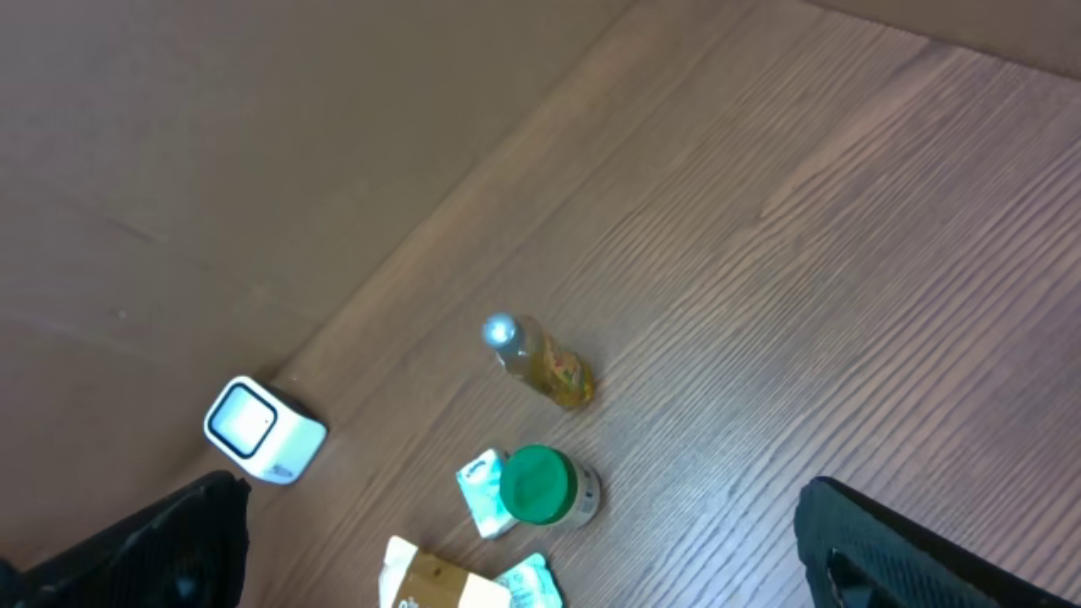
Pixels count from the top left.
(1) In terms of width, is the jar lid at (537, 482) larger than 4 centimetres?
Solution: Yep.
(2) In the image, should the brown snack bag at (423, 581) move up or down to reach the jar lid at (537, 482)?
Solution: Up.
